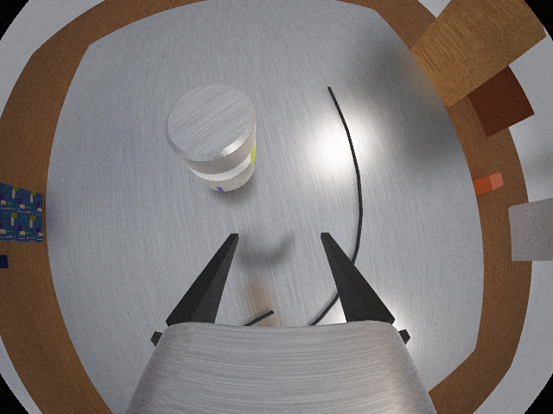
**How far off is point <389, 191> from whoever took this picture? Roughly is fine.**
around 26 centimetres

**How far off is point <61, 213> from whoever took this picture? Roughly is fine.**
around 20 centimetres

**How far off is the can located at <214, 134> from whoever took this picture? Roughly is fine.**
around 13 centimetres

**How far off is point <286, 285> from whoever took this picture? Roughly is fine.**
around 23 centimetres

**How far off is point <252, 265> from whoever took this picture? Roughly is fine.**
around 23 centimetres

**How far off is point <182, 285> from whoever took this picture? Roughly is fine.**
around 22 centimetres

